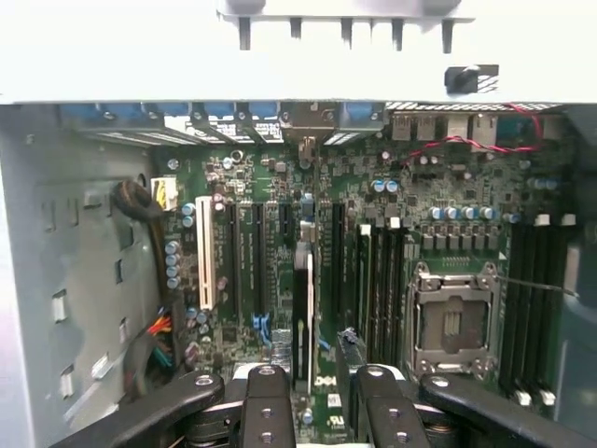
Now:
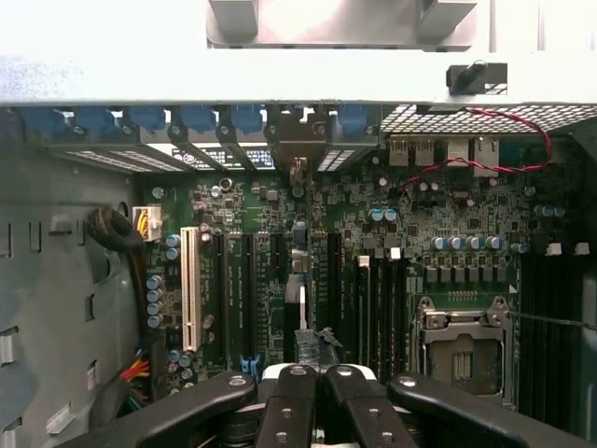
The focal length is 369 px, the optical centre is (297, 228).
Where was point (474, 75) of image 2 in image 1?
[468, 77]
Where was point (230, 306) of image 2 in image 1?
[242, 269]
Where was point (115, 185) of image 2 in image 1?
[134, 158]
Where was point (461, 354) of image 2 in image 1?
[451, 313]
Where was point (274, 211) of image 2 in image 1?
[283, 182]
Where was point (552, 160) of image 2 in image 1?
[546, 136]
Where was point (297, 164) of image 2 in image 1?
[306, 142]
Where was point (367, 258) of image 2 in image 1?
[368, 226]
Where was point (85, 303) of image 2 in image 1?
[114, 268]
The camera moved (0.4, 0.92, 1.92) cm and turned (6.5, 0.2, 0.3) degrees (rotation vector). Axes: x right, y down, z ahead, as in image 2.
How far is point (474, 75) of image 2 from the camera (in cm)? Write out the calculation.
Match in image 1: (468, 77)
Lens distortion: small
Without the rotation = (468, 77) rotated by (-6.5, -0.2, -0.3) degrees = (459, 123)
Shift in y = 123 − 75 = 48 px
Pixels from centre = 123 − 228 = -105 px
Depth = (focal length × move down − pixels from centre × move ahead) ÷ shift = (369 × 0.92 − (-105) × 1.92) ÷ 48 = (339.48 − (-201.6)) ÷ 48 = 541.08 ÷ 48 = 11.3 cm
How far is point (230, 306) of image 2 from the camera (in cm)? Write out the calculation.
Match in image 1: (242, 269)
Lens distortion: small
Without the rotation = (242, 269) rotated by (-6.5, -0.2, -0.3) degrees = (240, 312)
Shift in x = 240 − 230 = 10 px
Pixels from centre = 240 − 297 = -57 px
Depth = (focal length × move right − pixels from centre × move ahead) ÷ shift = (369 × 0.4 − (-57) × 1.92) ÷ 10 = (147.6 − (-109.44)) ÷ 10 = 257.04 ÷ 10 = 25.7 cm
